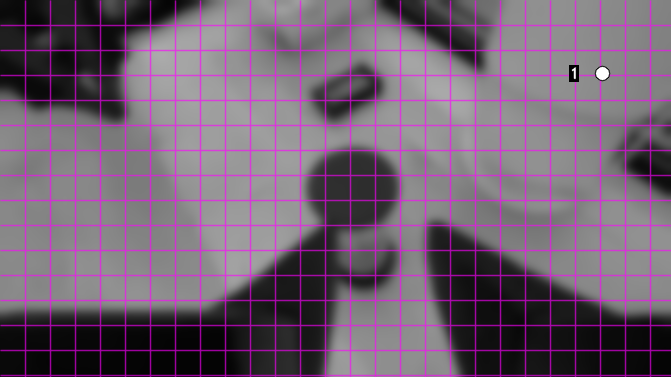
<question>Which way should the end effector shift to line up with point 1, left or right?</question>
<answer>right</answer>
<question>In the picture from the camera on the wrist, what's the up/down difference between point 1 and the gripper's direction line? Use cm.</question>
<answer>up: 3.8 cm</answer>
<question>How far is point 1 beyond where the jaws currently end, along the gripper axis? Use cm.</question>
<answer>8.6 cm</answer>
